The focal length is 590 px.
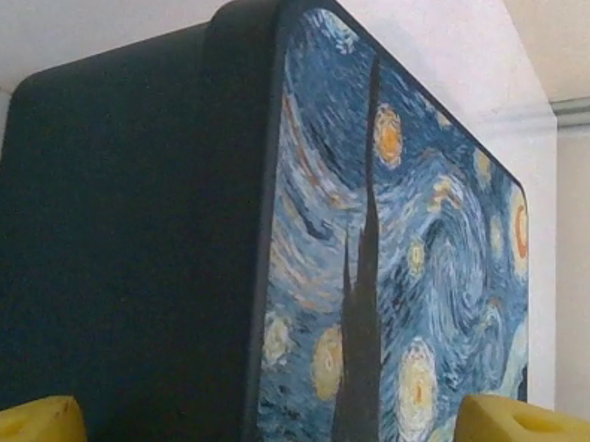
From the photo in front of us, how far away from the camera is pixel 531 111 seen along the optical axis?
0.62m

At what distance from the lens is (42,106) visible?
0.398 ft

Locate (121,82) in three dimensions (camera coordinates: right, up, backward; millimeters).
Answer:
(-33, 26, -109)

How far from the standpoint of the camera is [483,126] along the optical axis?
0.47 meters

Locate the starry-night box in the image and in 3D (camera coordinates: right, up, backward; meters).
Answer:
(378,300), at (0.016, -0.016, -0.117)

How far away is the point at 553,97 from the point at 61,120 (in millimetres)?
770

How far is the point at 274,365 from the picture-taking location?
0.09 meters

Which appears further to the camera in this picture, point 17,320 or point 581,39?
point 581,39

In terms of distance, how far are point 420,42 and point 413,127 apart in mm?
240

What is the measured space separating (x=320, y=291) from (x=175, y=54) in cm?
4.9

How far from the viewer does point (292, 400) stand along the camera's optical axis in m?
0.09

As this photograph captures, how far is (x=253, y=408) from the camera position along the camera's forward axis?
0.08 meters

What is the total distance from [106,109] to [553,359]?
674mm

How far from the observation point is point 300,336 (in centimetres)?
9.3

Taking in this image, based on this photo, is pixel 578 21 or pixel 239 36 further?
pixel 578 21

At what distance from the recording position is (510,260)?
20.6cm

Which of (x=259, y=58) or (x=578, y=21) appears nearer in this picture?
(x=259, y=58)

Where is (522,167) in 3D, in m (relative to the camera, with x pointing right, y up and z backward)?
(0.216, 0.051, -0.572)
